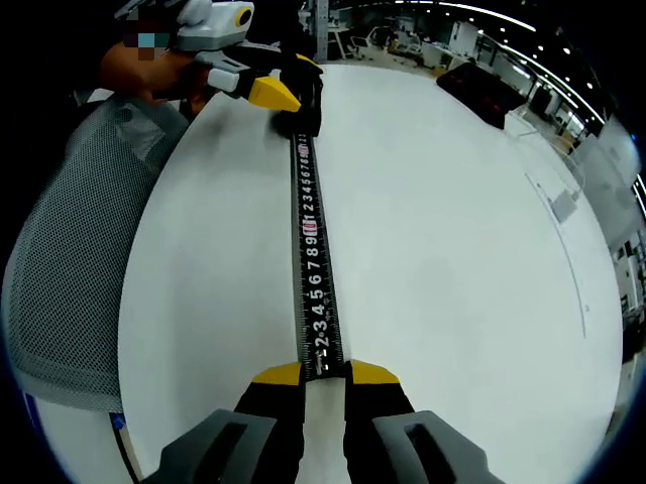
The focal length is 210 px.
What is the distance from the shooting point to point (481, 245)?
16.2cm

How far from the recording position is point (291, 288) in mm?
149

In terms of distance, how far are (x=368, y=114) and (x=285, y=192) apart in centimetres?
18.6

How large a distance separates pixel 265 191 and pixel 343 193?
0.07 metres

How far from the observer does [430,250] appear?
0.527ft

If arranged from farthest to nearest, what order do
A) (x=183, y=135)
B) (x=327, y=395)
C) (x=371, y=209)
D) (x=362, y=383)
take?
1. (x=183, y=135)
2. (x=371, y=209)
3. (x=327, y=395)
4. (x=362, y=383)

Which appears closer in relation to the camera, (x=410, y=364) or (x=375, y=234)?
(x=410, y=364)

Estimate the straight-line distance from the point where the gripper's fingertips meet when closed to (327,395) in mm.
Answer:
30

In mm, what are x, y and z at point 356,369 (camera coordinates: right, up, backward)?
(15, -54, -92)

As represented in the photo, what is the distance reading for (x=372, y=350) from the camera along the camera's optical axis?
0.13m

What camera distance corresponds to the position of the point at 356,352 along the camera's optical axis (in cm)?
13.1

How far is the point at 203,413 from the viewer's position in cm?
10.8

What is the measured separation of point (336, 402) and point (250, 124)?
327 millimetres

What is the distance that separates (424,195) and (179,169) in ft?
0.94

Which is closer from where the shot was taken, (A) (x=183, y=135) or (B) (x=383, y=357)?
(B) (x=383, y=357)

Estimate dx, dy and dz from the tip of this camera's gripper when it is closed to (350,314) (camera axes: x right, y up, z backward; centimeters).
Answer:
(1.3, 2.3, -1.6)

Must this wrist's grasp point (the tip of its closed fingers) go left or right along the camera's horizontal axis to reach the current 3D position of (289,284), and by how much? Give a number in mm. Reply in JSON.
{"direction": "left", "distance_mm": 30}

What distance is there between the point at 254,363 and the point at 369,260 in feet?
0.36

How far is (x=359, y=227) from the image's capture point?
16.9 cm

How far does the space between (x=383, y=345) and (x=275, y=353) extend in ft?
0.24

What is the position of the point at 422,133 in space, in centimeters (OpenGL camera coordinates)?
(13.0, 16.5, -23.0)

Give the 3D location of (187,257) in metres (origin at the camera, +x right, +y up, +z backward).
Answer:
(-0.120, -0.001, -0.159)

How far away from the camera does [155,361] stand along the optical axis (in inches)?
4.76

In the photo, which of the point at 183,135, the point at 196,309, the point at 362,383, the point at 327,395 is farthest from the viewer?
the point at 183,135

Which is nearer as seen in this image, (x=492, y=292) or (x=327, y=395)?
(x=327, y=395)

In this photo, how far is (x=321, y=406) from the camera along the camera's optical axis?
0.12 meters

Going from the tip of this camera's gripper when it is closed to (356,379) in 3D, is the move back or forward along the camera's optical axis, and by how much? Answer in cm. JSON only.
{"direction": "back", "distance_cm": 4.3}
